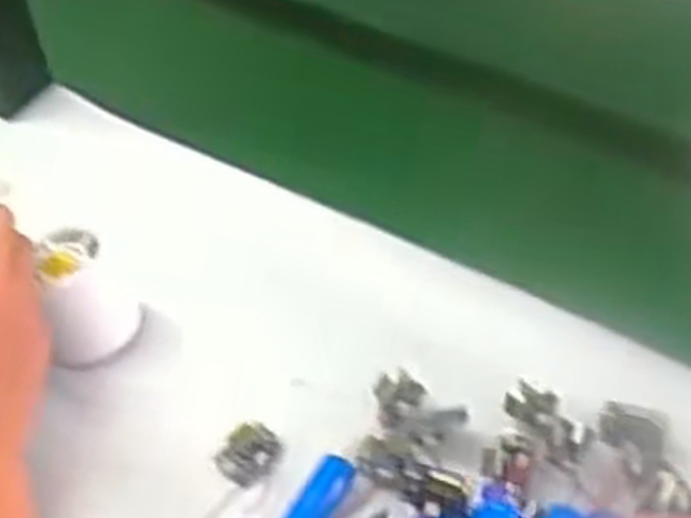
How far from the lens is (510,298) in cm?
62.2

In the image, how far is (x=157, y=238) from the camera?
671mm

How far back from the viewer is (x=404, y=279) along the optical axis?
64.3cm

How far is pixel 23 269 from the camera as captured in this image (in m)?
0.545

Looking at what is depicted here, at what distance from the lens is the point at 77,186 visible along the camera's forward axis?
0.716 m

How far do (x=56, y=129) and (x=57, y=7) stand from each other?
224 mm

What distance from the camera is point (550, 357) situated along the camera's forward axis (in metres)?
0.585

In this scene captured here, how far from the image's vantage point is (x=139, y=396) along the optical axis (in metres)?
0.601

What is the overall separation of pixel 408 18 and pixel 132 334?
1.519 feet

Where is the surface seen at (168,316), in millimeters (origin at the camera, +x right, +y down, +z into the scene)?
(-94, 32, 634)

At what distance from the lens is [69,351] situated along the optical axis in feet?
1.994

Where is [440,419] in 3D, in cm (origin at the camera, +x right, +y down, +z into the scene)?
(4.4, 7.5, 54.6)

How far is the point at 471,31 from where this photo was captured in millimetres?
955

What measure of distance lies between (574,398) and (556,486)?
0.061 meters

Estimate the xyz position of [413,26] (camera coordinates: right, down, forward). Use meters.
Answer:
(0.054, -0.185, 0.987)
